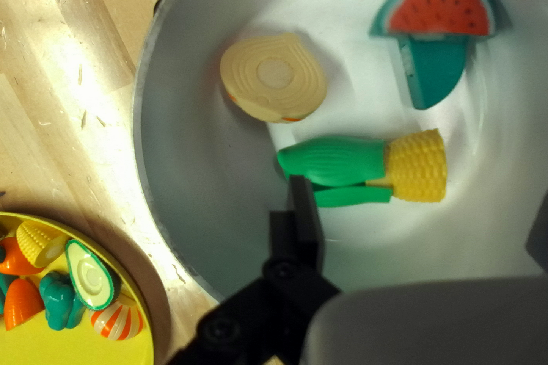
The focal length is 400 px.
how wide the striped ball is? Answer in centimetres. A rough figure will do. Approx. 4 centimetres
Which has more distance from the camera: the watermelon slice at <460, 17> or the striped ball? The striped ball
